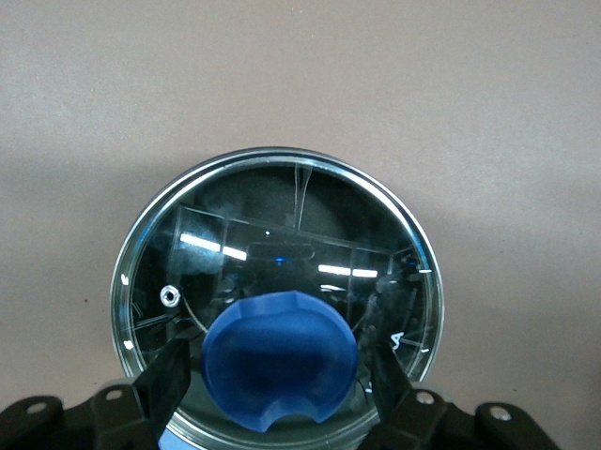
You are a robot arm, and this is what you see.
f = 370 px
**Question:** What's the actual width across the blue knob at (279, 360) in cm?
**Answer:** 6.2 centimetres

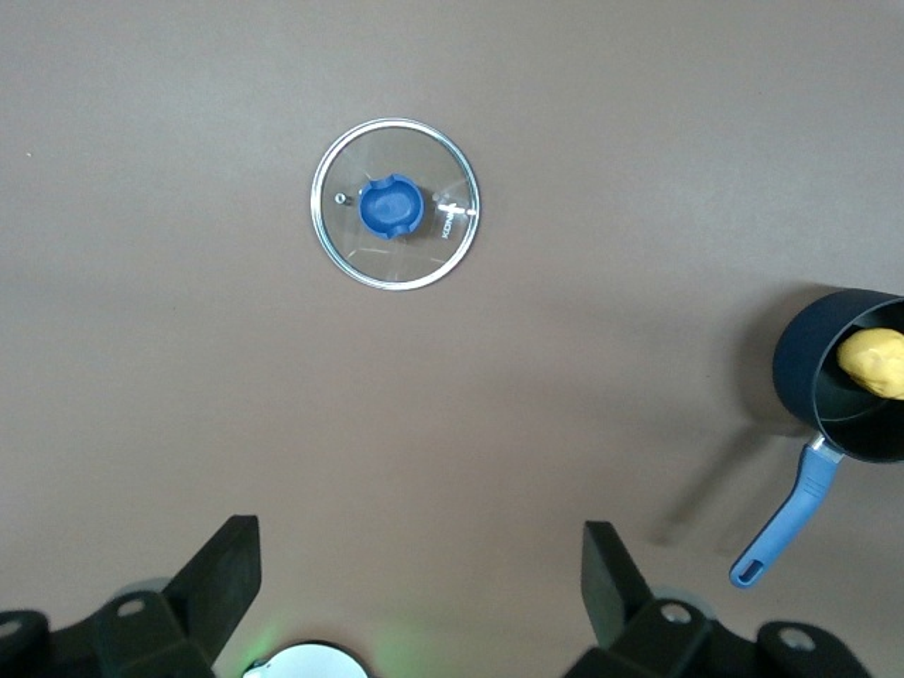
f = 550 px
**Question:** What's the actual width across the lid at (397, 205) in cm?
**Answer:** 17.4 centimetres

